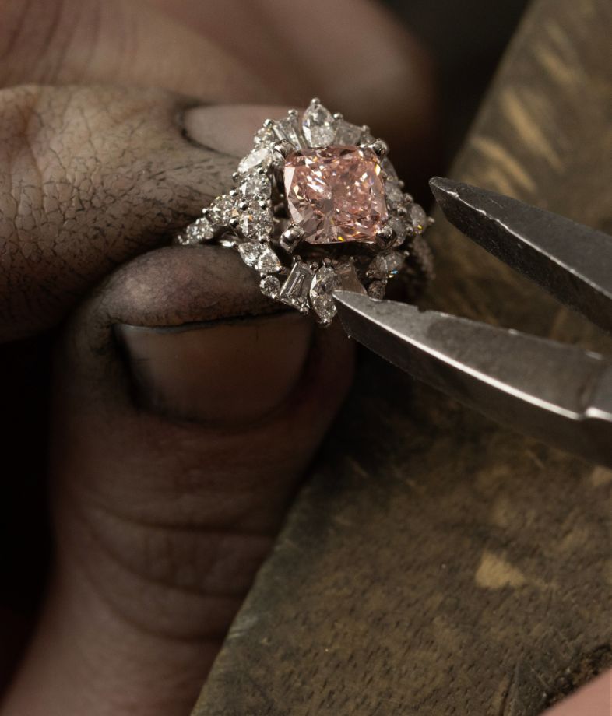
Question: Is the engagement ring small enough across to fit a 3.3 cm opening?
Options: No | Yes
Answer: Yes

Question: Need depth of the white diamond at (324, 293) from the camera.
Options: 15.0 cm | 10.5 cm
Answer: 10.5 cm

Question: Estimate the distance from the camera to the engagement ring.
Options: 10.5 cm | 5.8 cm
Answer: 10.5 cm

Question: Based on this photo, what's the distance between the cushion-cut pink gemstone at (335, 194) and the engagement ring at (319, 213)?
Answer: 0.2 cm.

